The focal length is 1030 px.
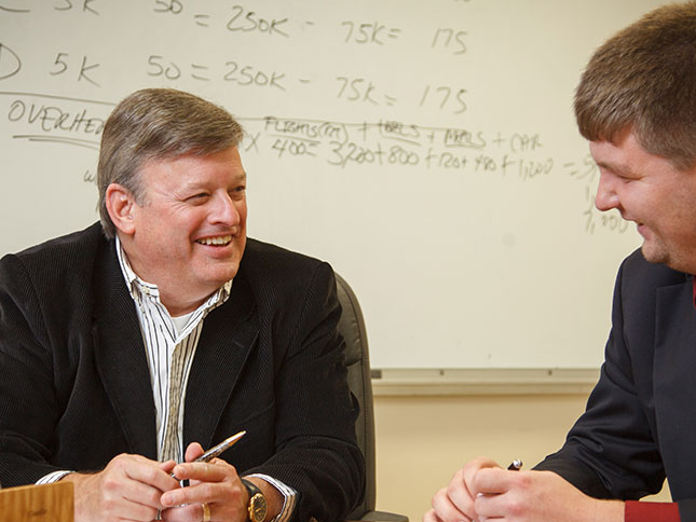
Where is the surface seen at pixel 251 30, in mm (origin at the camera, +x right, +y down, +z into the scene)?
(-277, -665, 3004)

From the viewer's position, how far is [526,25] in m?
3.39

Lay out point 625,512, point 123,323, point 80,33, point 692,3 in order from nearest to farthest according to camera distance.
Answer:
point 625,512
point 692,3
point 123,323
point 80,33

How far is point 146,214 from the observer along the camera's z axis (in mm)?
2064

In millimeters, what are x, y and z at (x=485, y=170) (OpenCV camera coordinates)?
(437, -287, 3299)

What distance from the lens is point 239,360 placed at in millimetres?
2041

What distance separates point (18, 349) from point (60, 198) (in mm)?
938

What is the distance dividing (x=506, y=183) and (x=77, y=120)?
1352 mm

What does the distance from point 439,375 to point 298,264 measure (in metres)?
1.12

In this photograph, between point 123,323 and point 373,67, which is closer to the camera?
point 123,323

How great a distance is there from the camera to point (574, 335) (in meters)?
3.40

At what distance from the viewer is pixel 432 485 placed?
3202mm

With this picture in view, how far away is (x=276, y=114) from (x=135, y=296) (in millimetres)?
1075

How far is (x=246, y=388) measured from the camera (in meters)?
2.04

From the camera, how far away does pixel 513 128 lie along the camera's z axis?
3.34 meters

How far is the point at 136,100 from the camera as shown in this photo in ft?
6.83

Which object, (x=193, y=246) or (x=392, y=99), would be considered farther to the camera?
(x=392, y=99)

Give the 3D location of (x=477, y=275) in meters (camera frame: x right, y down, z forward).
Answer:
(0.41, 0.05, 3.28)

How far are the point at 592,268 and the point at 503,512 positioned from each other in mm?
2233

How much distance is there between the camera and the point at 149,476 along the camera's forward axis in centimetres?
155

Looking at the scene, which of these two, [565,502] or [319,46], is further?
[319,46]

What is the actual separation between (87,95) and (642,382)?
176 centimetres

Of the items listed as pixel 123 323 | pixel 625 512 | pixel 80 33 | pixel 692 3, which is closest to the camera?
pixel 625 512
